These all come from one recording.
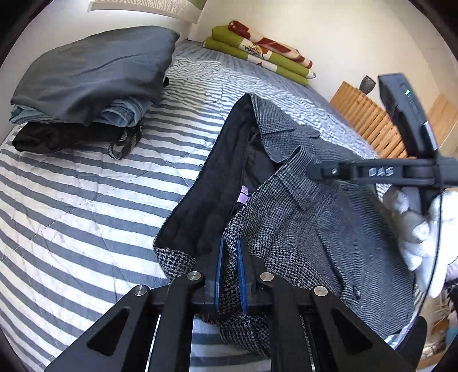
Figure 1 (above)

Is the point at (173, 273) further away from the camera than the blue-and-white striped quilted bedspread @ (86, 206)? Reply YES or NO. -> NO
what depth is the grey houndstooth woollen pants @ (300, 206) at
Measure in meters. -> 0.16 m
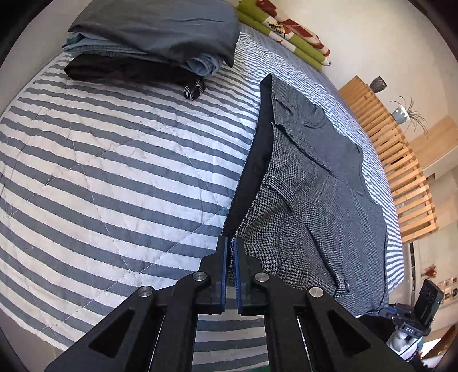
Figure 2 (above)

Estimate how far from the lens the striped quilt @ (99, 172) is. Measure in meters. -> 0.13 m
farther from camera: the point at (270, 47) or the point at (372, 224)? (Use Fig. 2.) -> The point at (270, 47)
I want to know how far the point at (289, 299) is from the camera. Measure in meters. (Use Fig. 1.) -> 0.06 m
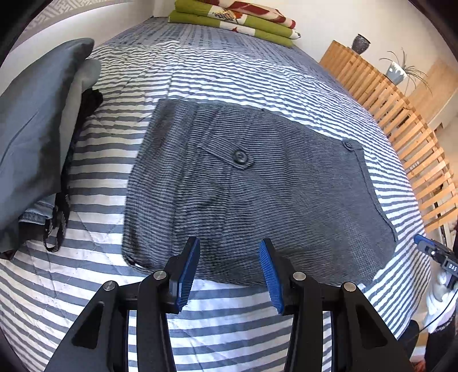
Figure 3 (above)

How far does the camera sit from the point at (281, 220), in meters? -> 0.19 m
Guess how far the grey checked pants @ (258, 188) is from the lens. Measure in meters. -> 0.20 m
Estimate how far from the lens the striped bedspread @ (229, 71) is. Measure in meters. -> 0.39 m
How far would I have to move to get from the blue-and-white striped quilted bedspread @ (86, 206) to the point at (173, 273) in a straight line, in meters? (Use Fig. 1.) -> 0.13 m
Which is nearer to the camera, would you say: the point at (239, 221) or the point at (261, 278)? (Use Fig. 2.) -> The point at (261, 278)
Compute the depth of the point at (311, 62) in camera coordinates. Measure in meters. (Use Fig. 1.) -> 1.18 m
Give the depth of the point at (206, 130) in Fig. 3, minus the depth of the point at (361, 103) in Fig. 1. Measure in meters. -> -0.82 m
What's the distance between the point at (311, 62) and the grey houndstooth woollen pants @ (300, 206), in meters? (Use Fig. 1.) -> 1.77 m
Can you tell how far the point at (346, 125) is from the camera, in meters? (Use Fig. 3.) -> 0.42 m
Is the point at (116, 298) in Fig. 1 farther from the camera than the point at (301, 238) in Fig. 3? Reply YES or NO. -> NO
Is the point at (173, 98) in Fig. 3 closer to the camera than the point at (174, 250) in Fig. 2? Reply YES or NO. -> NO
